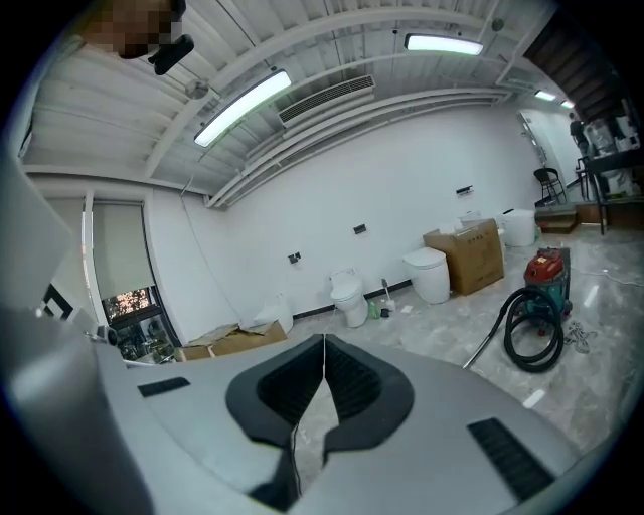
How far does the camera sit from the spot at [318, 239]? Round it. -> 2.4 meters from the camera.
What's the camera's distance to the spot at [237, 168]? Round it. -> It's roughly 2.1 meters from the lens.
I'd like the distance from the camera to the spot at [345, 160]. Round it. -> Approximately 2.1 meters.
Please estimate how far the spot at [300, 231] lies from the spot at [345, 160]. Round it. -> Best guess: 1.3 meters.
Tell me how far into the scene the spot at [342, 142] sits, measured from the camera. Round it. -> Somewhere near 2.1 meters.
